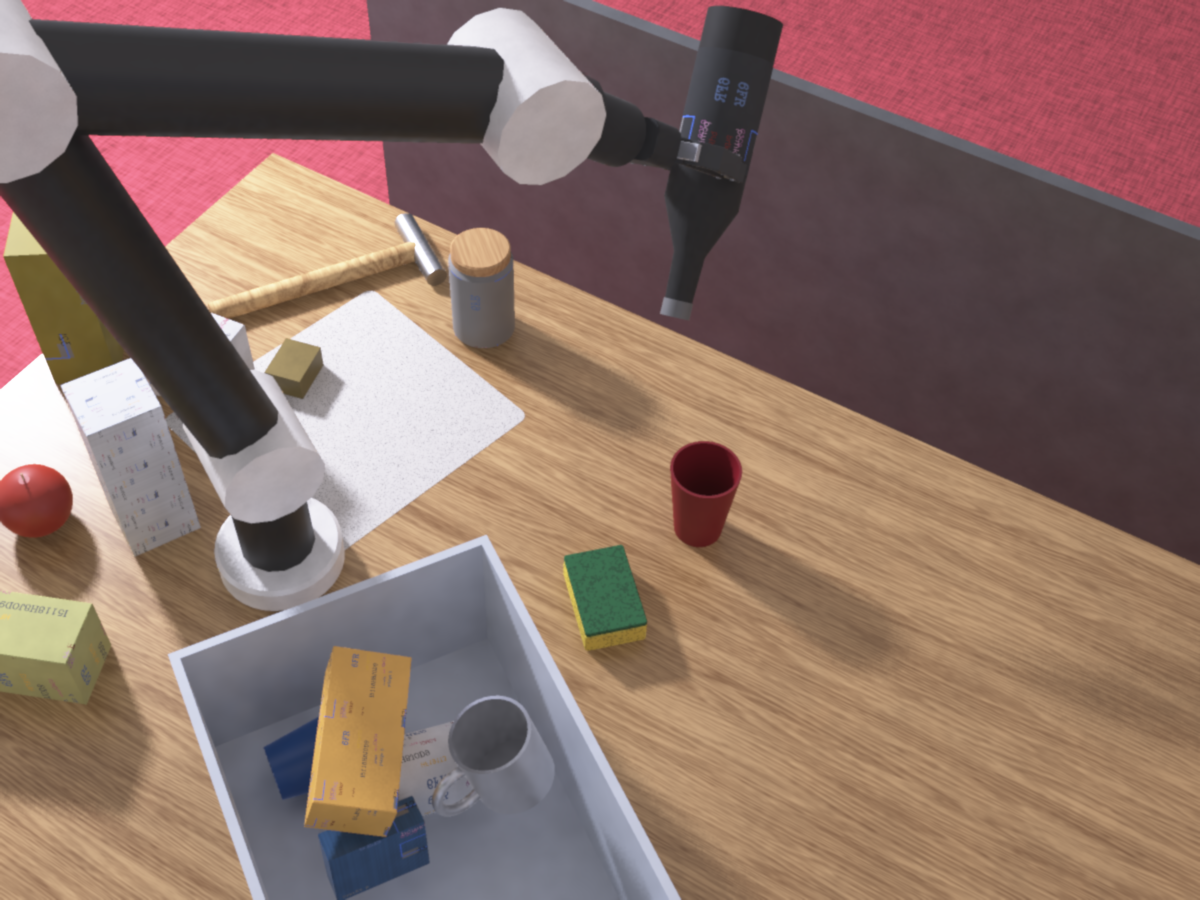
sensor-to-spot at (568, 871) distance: 1.30m
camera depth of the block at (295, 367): 1.63m
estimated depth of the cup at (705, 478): 1.53m
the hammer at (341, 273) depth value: 1.74m
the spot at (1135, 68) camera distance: 3.20m
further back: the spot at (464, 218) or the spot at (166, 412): The spot at (464, 218)
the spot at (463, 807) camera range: 1.22m
